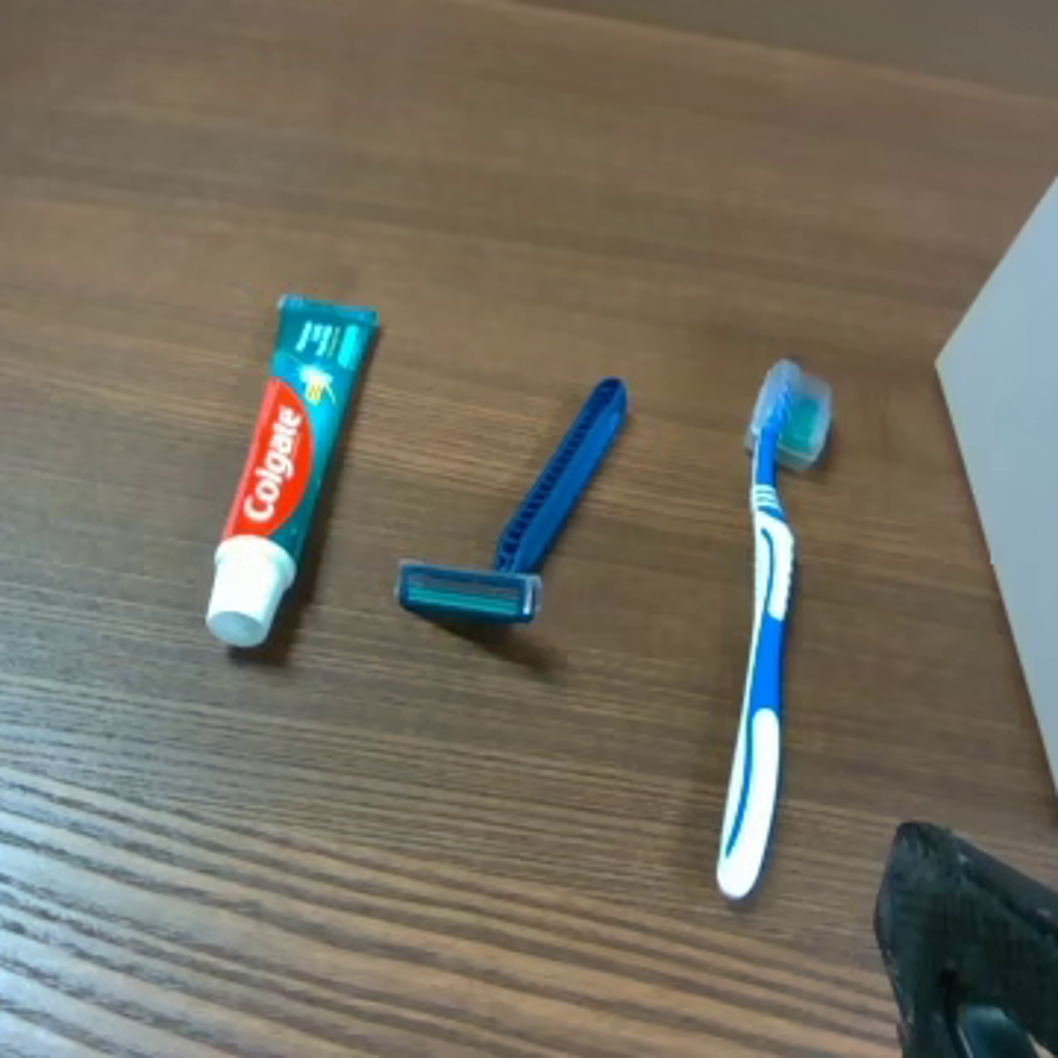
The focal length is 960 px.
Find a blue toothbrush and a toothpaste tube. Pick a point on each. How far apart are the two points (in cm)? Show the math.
Blue toothbrush: at (789, 430), depth ≈ 31.2 cm
Toothpaste tube: at (324, 333), depth ≈ 31.9 cm
Offset in the image plane ≈ 15.6 cm
Depth offset = 31.9 - 31.2 = 0.7 cm
Straight-line distance = √(offset in the image plane² + depth offset²) = √(15.6² + 0.7²) = 15.6 cm
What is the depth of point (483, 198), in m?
0.404
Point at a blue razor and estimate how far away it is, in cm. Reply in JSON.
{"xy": [495, 598], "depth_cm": 25.6}
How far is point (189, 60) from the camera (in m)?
0.462
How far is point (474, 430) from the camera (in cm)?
31.4
